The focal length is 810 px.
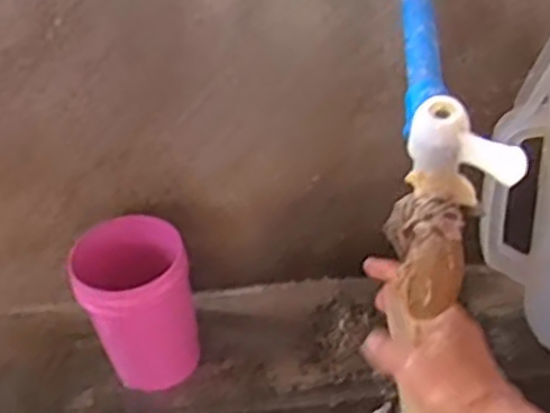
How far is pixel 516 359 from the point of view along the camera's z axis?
72.5 centimetres

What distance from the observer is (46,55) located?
0.64m

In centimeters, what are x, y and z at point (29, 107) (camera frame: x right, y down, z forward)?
(-18.1, -7.5, 66.7)

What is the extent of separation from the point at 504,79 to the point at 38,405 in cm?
48.2

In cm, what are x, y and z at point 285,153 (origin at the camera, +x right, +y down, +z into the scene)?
(1.1, -4.6, 71.4)

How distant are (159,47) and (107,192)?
0.15 meters

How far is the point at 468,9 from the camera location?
60.7 cm

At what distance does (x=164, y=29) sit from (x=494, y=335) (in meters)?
0.39

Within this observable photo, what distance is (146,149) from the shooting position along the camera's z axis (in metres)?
0.70

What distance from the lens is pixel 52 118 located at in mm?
675

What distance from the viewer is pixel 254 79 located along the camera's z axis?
65.9 centimetres

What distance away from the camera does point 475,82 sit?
25.46 inches

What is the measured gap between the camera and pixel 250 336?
2.549 feet

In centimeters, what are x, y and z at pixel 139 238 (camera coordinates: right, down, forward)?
(-10.5, 2.6, 68.2)

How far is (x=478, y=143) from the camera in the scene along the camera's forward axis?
38.5 centimetres

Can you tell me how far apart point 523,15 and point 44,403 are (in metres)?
0.52

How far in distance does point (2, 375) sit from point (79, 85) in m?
0.28

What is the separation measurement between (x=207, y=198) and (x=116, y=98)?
123mm
